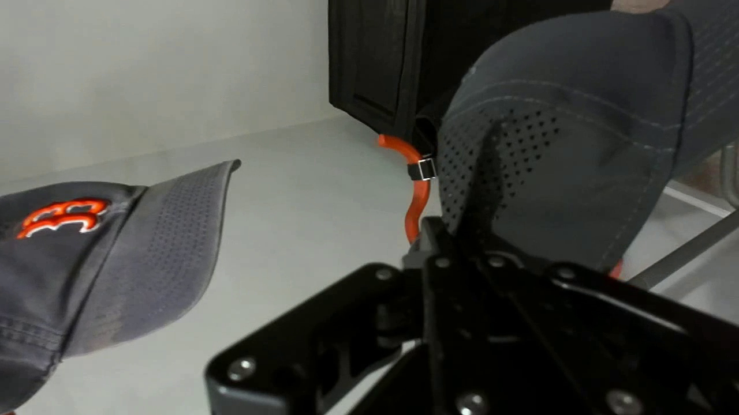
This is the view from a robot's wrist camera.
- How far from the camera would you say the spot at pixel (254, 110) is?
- The photo places the spot at pixel (254, 110) at a depth of 58.3 in.
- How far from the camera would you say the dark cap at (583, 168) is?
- The photo places the dark cap at (583, 168) at a depth of 6.2 in.
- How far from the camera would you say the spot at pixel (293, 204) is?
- The photo places the spot at pixel (293, 204) at a depth of 44.1 in.
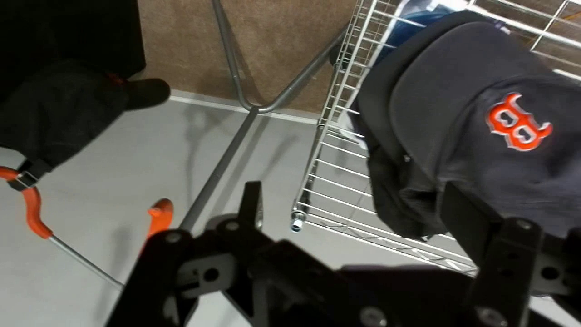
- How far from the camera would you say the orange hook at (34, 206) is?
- The photo places the orange hook at (34, 206) at a depth of 18.4 in.
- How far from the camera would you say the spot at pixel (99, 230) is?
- The photo places the spot at pixel (99, 230) at a depth of 34.9 in.
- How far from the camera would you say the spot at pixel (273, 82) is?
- The photo places the spot at pixel (273, 82) at a depth of 58.9 in.
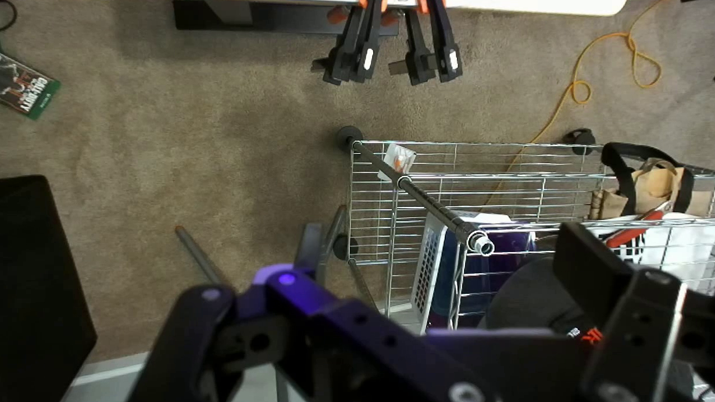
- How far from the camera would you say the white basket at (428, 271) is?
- The photo places the white basket at (428, 271) at a depth of 31.8 in.
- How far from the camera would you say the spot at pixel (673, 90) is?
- The photo places the spot at pixel (673, 90) at a depth of 70.9 in.
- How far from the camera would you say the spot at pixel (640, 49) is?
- The photo places the spot at pixel (640, 49) at a depth of 67.1 in.
